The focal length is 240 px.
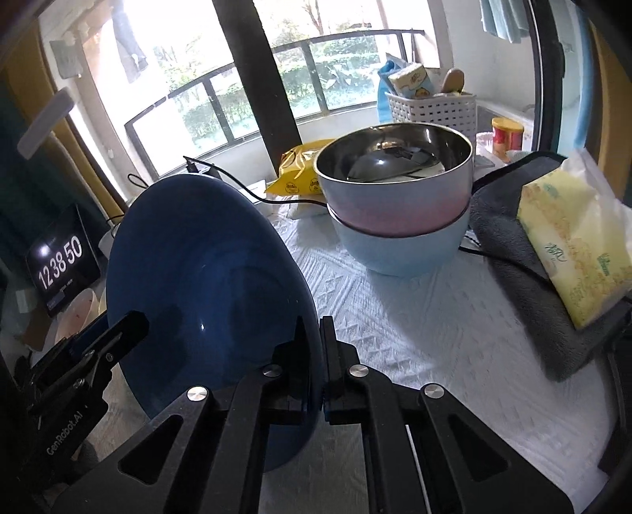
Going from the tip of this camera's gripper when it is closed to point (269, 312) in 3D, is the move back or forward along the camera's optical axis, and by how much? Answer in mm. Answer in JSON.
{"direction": "forward", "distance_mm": 25}

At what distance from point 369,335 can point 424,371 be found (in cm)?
5.1

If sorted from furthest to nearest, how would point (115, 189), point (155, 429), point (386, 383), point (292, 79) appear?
point (292, 79) → point (115, 189) → point (386, 383) → point (155, 429)

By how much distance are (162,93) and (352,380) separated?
2.072m

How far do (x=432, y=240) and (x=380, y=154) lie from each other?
0.089 m

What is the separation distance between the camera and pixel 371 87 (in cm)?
155.3

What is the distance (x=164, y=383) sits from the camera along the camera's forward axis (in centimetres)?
13.4

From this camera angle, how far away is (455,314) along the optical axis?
16.0 cm

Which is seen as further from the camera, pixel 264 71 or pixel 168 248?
pixel 264 71

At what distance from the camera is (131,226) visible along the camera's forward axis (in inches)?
4.81

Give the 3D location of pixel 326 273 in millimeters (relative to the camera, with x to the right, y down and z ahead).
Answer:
(13, 13, 231)

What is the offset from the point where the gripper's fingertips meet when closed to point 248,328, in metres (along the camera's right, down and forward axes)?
(-0.046, 0.011, 0.030)

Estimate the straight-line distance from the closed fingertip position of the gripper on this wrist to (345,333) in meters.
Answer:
0.061

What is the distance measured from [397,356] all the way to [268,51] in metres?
0.461

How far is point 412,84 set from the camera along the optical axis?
0.208m

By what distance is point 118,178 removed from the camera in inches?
56.05

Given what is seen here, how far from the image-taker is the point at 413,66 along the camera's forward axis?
0.658ft

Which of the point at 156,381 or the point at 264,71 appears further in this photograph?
the point at 264,71

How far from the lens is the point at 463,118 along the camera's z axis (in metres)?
0.216

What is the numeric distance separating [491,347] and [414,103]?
25.0cm

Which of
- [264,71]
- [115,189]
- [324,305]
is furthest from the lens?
[115,189]

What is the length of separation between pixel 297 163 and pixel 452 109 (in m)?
0.204

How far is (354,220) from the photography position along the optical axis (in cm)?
15.5

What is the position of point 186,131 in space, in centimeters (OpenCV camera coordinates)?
(-98.8, -98.8, 152.2)

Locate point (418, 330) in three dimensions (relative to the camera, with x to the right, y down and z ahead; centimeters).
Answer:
(7.8, 5.3, 16.3)

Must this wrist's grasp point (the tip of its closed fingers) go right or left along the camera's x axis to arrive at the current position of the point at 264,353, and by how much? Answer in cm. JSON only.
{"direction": "left", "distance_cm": 3.4}

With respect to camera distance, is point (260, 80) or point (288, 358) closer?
point (288, 358)
